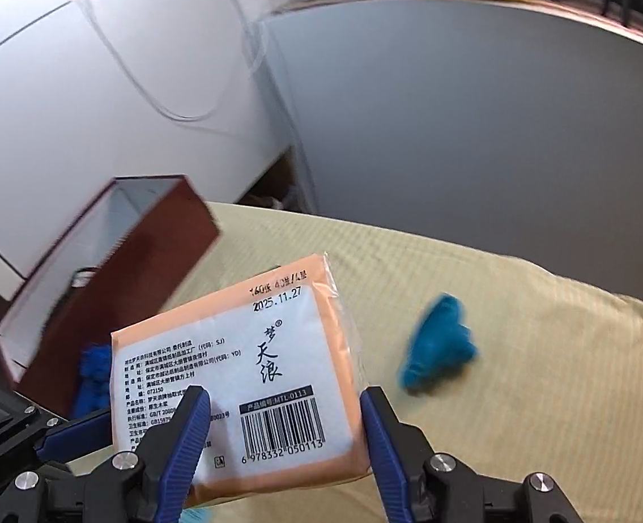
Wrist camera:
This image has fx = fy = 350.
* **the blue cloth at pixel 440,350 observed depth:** 0.235 m
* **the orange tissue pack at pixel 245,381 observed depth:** 0.110 m
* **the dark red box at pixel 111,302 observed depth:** 0.315 m
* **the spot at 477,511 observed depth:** 0.052 m
